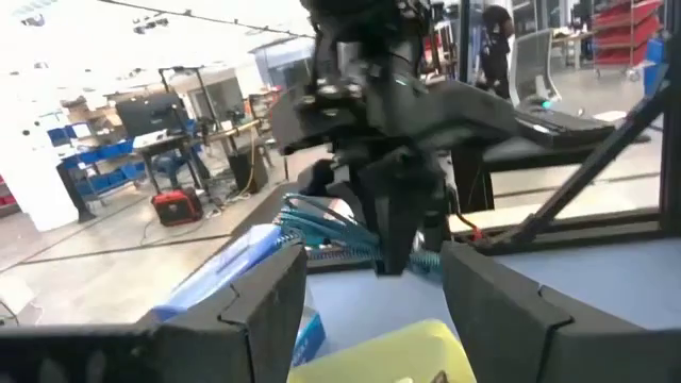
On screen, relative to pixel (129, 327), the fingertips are higher.
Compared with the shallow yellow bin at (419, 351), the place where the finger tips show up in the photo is higher.
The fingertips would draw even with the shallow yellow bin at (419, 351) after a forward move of 24.5cm.
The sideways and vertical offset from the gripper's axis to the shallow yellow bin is 8.5cm right and 28.0cm down.
